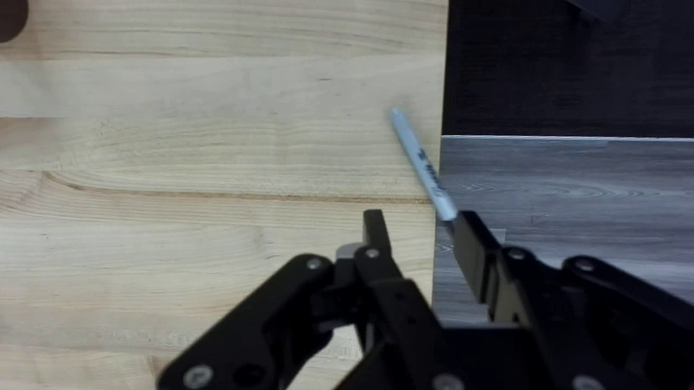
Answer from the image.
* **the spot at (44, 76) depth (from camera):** 30 cm
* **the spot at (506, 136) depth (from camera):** 111 cm
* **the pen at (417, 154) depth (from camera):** 28 cm
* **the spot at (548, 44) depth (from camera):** 103 cm
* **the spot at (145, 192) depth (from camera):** 32 cm
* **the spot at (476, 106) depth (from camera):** 110 cm
